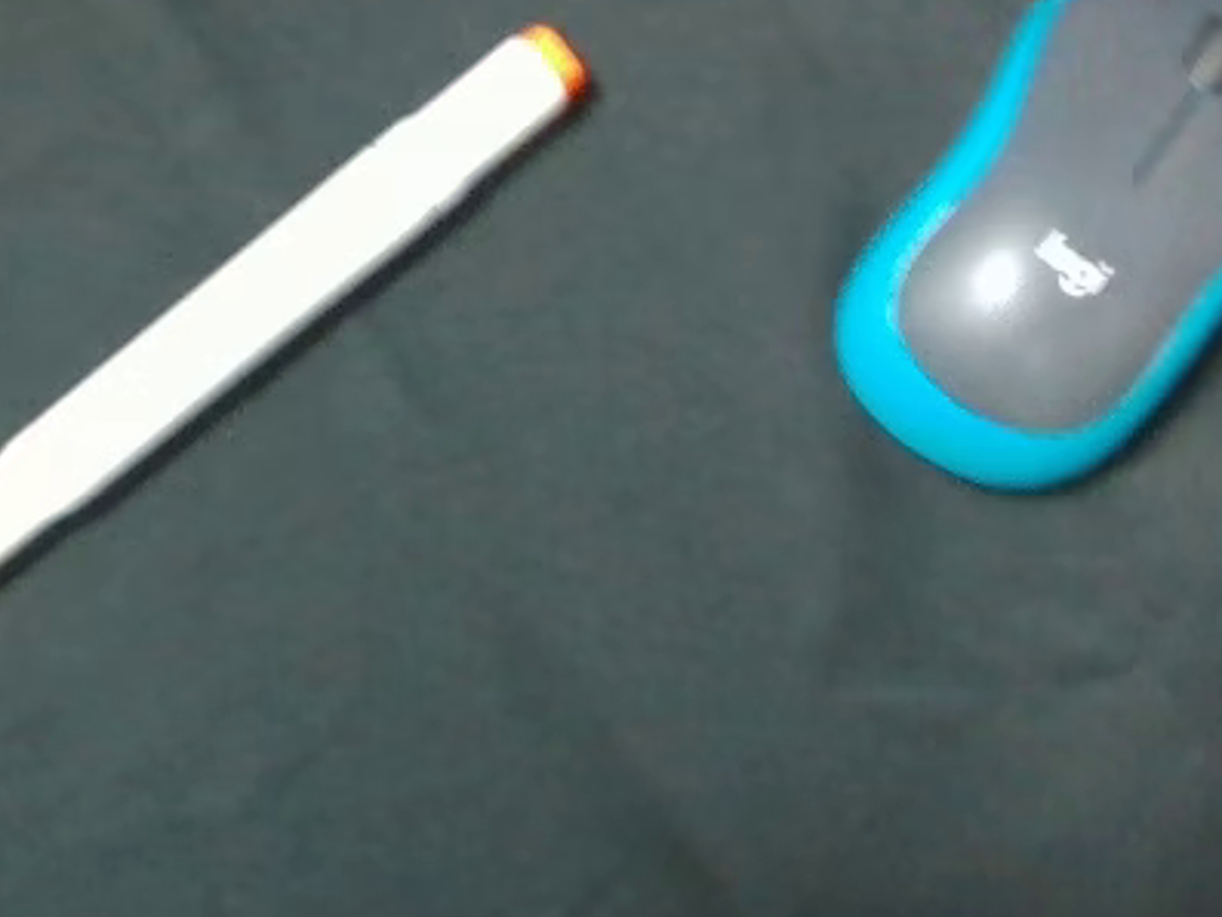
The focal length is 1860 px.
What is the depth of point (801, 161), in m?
0.341
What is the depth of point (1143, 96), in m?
0.314
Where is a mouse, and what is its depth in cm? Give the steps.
Position in the image: (1134, 167)
Edge pixels: (955, 141), (1219, 322)
Apparent size = sqrt((1219 - 955)^2 + (322 - 141)^2) = 320 px
Actual size: about 5.3 cm
Depth = focal length * actual size / apparent size = 1860 * 5.3 / 320 = 30.8 cm
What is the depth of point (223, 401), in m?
0.345
